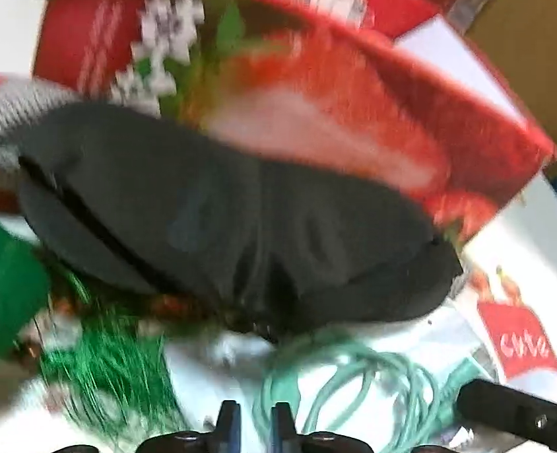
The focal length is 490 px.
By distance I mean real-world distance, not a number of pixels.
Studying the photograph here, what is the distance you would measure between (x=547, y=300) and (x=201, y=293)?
0.375 metres

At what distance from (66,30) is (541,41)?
2.420 ft

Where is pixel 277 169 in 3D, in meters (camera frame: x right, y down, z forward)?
(0.000, -0.028, 0.240)

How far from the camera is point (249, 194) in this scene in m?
0.228

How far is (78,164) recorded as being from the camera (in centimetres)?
18.0

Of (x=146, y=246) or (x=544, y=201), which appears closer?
(x=146, y=246)

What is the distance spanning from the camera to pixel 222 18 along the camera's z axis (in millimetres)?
213

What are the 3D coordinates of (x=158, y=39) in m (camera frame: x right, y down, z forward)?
(-0.055, -0.089, 0.218)

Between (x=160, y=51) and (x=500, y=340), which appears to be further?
(x=500, y=340)

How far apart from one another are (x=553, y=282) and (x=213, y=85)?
406 mm

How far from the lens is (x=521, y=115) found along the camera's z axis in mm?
318

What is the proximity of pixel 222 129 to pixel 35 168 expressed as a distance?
10.7 cm

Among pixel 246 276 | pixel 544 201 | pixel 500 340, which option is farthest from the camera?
pixel 544 201

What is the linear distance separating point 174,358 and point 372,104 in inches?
6.36

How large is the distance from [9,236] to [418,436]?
0.587 feet

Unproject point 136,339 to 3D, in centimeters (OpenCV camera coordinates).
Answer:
(-6.1, 4.8, 20.2)

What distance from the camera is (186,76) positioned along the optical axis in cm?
23.3

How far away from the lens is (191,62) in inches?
8.98

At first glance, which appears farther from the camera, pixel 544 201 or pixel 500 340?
pixel 544 201

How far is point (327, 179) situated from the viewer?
0.835 feet

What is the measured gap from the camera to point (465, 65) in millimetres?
381

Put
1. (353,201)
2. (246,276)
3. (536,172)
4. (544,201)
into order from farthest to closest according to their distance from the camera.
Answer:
(544,201) → (536,172) → (353,201) → (246,276)

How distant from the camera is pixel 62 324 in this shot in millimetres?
191
